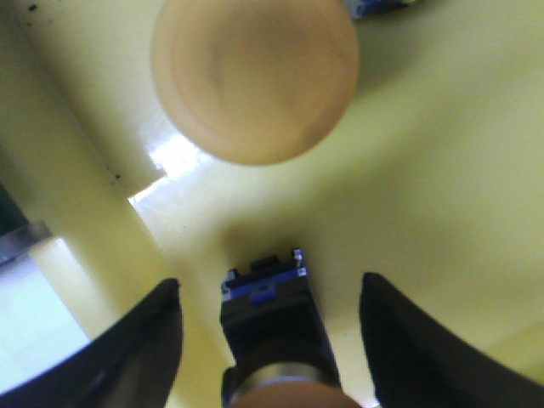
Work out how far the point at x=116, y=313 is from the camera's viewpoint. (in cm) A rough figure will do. 14 centimeters.
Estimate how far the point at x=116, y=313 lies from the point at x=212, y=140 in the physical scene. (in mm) 83 millimeters.
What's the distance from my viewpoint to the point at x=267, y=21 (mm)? 78 millimeters.
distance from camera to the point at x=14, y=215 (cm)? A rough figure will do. 10 centimeters.
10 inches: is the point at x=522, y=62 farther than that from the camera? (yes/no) No.
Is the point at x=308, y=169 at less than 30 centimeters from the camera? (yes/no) Yes.
